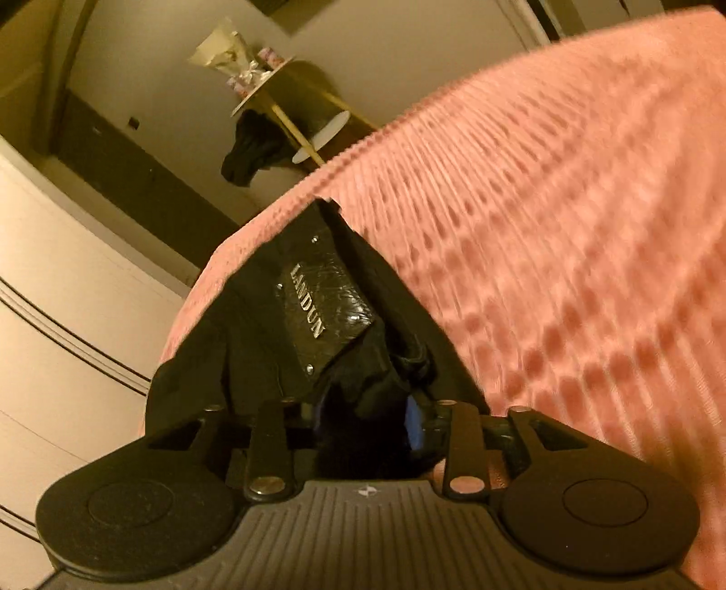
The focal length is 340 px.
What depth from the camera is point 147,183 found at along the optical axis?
7.062ft

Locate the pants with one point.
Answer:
(272, 354)

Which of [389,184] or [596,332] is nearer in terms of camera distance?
[596,332]

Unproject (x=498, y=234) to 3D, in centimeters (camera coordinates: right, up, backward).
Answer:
(8.9, 4.9, -21.2)

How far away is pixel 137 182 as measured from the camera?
7.070ft

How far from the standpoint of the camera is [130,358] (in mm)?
1110

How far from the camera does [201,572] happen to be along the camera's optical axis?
0.033 meters

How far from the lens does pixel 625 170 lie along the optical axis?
0.159 m

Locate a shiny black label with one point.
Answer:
(325,308)

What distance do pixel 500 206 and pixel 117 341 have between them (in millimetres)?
1398

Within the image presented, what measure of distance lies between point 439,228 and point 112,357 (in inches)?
52.85

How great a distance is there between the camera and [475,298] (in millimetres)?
200

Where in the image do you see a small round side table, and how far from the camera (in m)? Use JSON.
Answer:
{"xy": [324, 138], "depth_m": 1.500}

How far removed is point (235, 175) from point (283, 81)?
1.909 feet

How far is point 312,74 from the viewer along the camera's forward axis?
1.469 m

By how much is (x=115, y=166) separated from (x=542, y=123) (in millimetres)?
3005

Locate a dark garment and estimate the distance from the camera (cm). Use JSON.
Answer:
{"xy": [250, 149], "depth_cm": 157.5}

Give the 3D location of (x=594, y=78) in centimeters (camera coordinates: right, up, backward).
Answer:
(20.7, 20.9, -20.1)

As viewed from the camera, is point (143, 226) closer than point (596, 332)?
No

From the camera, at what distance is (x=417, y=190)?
29.8cm

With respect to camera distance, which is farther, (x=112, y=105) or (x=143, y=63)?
(x=112, y=105)
